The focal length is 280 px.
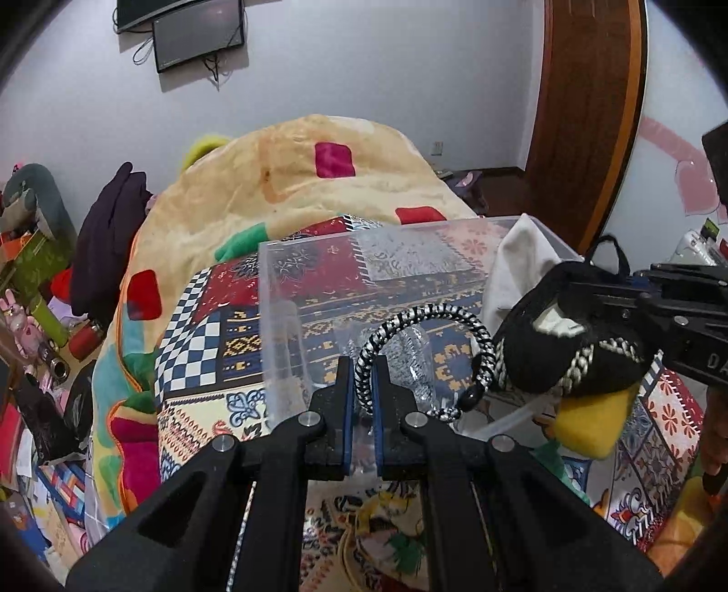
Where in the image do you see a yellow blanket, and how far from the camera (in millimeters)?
[328,191], 478 millimeters

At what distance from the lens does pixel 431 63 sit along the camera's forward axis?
1.109 meters

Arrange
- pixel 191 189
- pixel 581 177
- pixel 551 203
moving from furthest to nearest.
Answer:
1. pixel 551 203
2. pixel 581 177
3. pixel 191 189

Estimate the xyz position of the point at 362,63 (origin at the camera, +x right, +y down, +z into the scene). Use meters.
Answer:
(-0.010, -1.128, 1.021)

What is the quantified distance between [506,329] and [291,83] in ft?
4.510

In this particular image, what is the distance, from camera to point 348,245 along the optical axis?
20.4cm

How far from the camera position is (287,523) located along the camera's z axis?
41 mm

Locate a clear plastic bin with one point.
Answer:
[272,291]

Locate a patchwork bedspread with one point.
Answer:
(204, 328)

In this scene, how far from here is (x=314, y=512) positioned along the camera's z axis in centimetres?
12.7

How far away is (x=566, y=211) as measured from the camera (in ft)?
5.124

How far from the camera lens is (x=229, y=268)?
13.09 inches

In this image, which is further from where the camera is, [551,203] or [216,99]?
[551,203]

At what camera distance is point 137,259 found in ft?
1.354

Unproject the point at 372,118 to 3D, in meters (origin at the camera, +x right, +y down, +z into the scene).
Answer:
(0.042, -0.928, 1.268)

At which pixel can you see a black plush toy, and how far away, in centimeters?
(568, 332), 10.2 centimeters

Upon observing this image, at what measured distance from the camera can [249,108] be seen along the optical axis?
0.995 metres

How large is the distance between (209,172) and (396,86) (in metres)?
1.187

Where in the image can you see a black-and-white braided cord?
[436, 313]

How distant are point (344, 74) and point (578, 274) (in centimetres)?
141.1

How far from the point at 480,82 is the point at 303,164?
1553mm

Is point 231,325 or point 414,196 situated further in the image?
point 414,196
